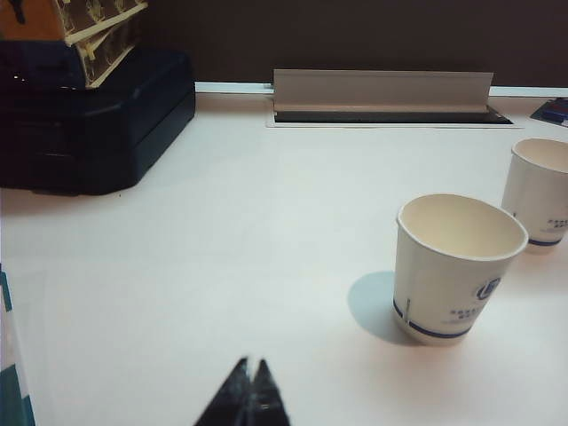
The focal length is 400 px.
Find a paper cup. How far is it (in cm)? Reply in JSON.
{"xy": [458, 244], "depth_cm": 28.6}
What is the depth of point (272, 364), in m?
0.259
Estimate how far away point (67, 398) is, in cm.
23.5
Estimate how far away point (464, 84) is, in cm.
68.5
